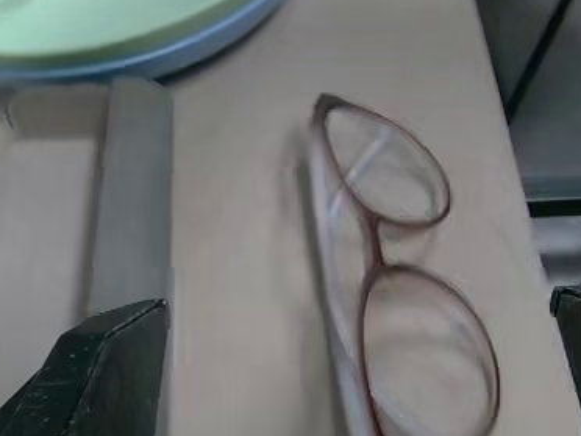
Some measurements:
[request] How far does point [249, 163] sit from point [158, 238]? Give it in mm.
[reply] about 47 millimeters
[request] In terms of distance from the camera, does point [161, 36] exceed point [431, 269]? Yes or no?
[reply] yes
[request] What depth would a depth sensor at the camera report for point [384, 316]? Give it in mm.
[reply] about 184 millimeters
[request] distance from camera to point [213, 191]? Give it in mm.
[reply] about 211 millimeters
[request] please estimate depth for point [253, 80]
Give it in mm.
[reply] about 236 millimeters
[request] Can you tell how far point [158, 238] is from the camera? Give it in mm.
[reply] about 186 millimeters
